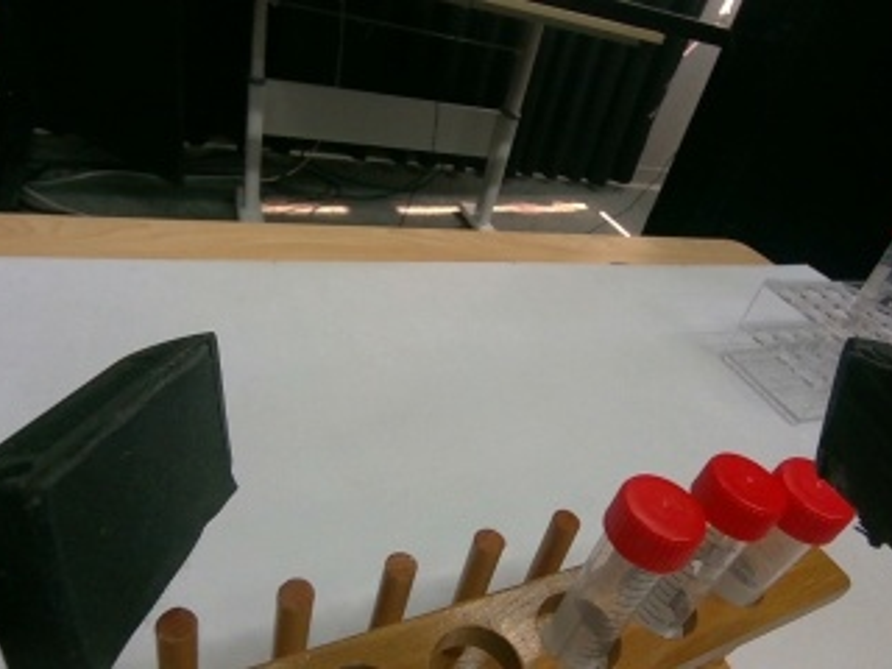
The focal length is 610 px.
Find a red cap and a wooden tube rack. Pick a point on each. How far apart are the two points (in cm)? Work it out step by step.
Red cap: pixel (656, 525), depth ≈ 13.2 cm
Wooden tube rack: pixel (483, 631), depth ≈ 15.4 cm
Difference across the image ≈ 5.0 cm
Depth difference = 15.4 − 13.2 = 2.2 cm
Straight-line distance = √(difference across the image² + depth difference²) = √(5.0² + 2.2²) = 5.5 cm
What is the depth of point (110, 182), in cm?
174.9
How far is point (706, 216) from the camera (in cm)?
155.8
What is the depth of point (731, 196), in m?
1.477
